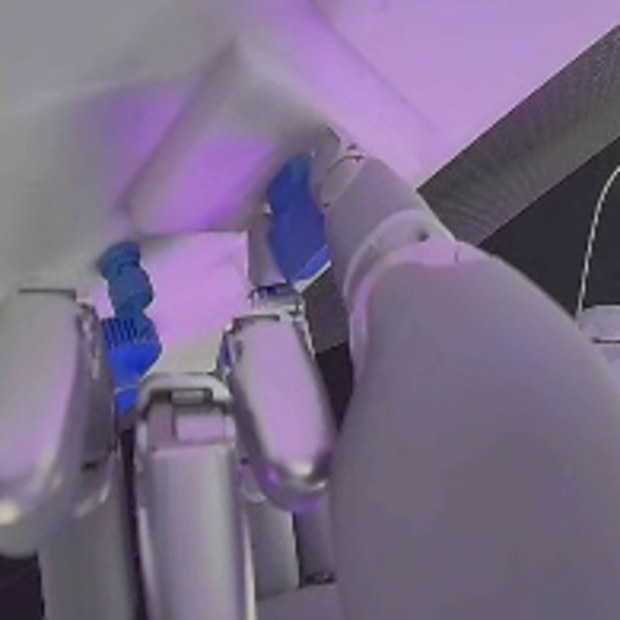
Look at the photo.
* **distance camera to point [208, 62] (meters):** 0.09
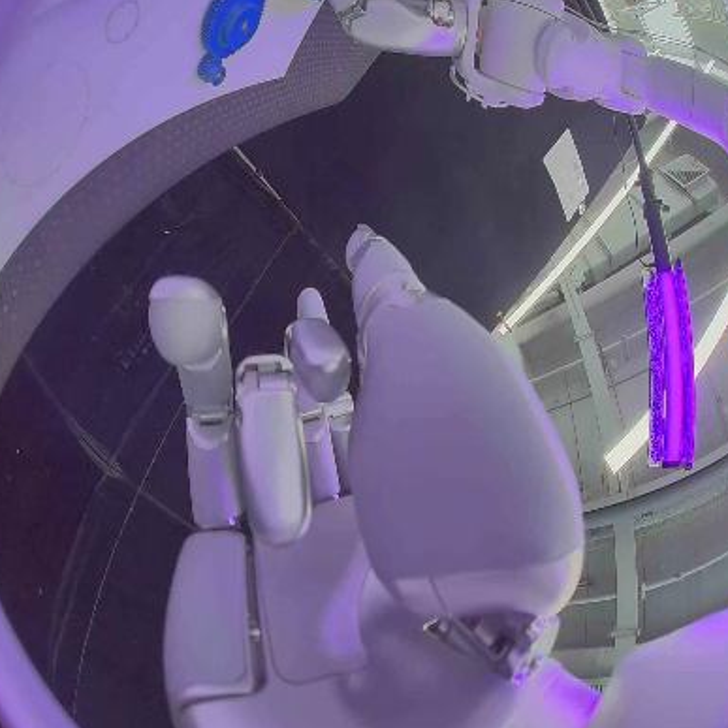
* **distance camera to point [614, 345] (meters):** 1.75
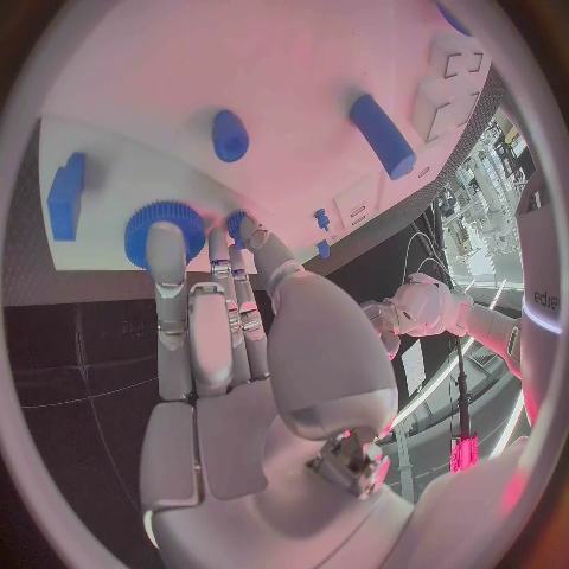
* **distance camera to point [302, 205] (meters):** 0.15
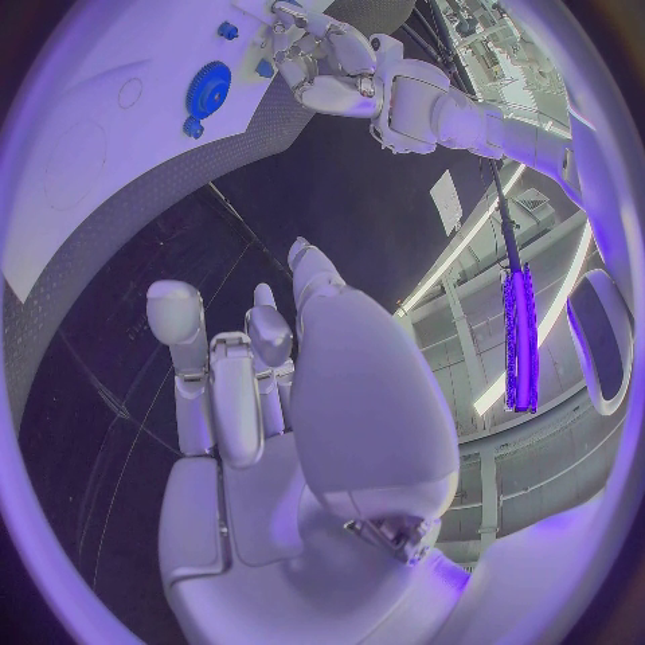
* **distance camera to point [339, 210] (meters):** 0.92
